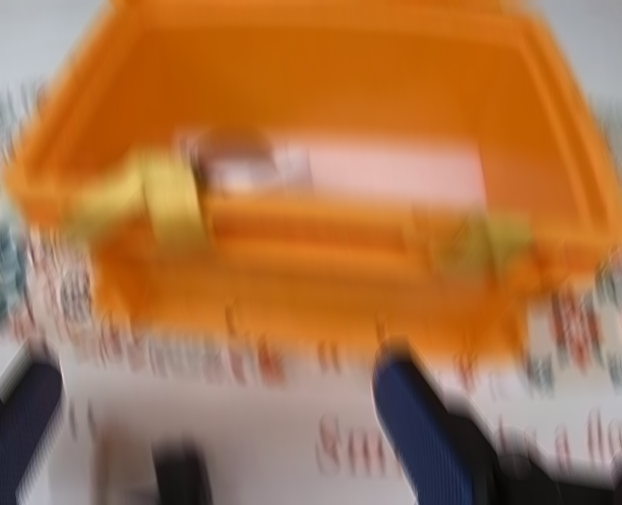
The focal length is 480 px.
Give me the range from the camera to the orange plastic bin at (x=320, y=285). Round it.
That's 25 cm.

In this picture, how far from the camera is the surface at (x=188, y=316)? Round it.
Maybe 30 cm.

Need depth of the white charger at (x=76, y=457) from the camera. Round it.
Somewhere near 24 cm.

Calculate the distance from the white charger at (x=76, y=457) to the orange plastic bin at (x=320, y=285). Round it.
It's about 17 cm.

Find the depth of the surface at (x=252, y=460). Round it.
The camera is 27 cm from the surface at (x=252, y=460).

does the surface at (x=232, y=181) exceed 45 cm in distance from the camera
No

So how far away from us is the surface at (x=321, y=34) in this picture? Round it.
30 cm from the camera.

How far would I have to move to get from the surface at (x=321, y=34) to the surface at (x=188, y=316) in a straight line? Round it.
That's roughly 20 cm.

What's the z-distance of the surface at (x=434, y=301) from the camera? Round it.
Around 26 cm.

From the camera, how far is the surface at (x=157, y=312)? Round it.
Depth: 30 cm.

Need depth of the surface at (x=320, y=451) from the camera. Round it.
27 cm, roughly.

